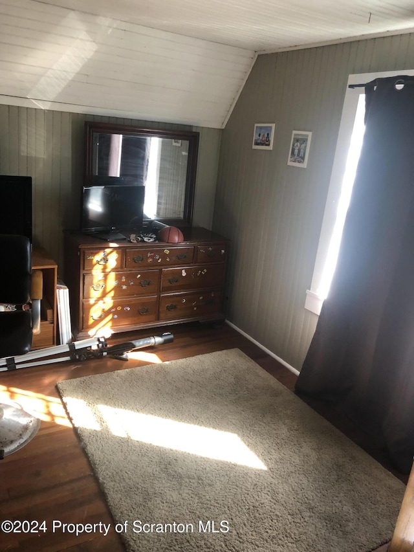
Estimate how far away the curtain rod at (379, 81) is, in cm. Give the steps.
Edges: (348, 84), (413, 81)
Actual span ~ 34.2 cm
Span in pixels = sqrt((413 - 348)**2 + (84 - 81)**2) = 65 px
Focal length ~ 460 px
Distance = focal length * actual span / span in pixels = 460 * 34.2 / 65 = 242.0 cm
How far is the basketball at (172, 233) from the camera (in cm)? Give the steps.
Edges: (157, 235), (183, 235)
Actual span ~ 20.2 cm
Span in pixels = 183 - 157 = 26 px
Distance = focal length * actual span / span in pixels = 460 * 20.2 / 26 = 357.4 cm
